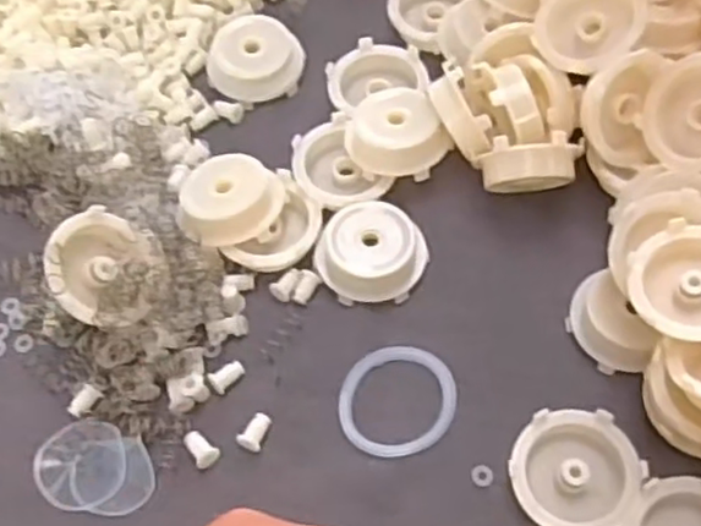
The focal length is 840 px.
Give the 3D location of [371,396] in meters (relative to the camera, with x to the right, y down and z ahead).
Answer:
(0.010, 0.062, 0.389)

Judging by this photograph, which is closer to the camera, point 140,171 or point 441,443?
point 441,443

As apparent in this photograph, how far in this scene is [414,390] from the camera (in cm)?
38.9

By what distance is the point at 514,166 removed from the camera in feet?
1.357

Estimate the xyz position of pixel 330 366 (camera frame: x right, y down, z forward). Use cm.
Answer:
(-0.9, 4.9, 39.8)

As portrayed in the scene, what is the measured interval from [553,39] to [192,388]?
0.814 feet

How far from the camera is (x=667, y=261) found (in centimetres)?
36.5

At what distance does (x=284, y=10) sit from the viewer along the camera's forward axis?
513mm

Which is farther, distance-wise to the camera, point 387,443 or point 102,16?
point 102,16

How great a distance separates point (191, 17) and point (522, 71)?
0.682ft

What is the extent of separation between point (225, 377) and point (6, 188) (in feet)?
0.531

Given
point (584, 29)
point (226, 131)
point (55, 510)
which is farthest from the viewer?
point (226, 131)

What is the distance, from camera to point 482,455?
370mm

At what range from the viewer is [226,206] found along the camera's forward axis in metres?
0.422

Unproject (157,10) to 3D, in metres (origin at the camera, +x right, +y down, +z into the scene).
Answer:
(-0.113, -0.148, 0.511)

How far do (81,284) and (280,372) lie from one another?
0.330ft

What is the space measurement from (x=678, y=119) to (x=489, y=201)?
0.329 feet

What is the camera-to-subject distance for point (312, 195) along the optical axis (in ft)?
1.423

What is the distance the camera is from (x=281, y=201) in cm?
43.1

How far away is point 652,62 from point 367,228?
0.158 m

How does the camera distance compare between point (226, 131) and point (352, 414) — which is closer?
point (352, 414)

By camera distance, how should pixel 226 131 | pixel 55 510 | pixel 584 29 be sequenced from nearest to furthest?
pixel 55 510
pixel 584 29
pixel 226 131

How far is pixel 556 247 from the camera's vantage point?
1.398 feet
